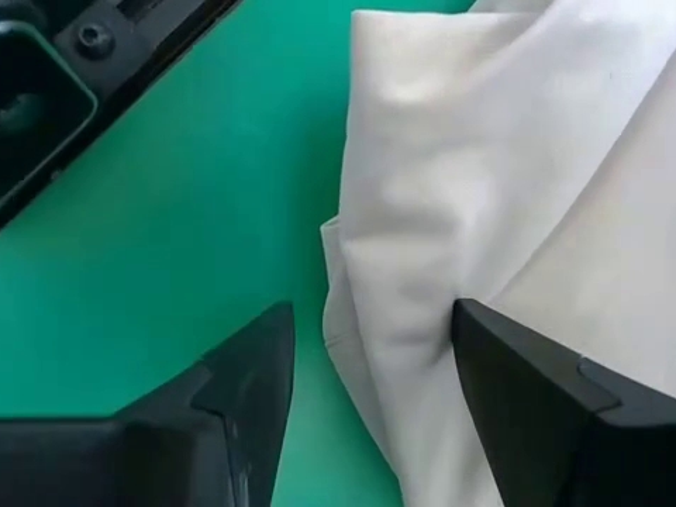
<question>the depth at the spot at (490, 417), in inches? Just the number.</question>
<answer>3.4</answer>
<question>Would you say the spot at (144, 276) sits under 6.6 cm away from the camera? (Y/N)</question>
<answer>N.</answer>
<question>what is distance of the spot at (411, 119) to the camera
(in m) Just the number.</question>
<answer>0.107</answer>
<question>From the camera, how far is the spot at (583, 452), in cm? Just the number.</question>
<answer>6.1</answer>
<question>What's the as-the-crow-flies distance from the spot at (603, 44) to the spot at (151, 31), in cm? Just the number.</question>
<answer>11.8</answer>
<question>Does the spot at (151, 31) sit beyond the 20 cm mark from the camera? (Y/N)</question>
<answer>N.</answer>
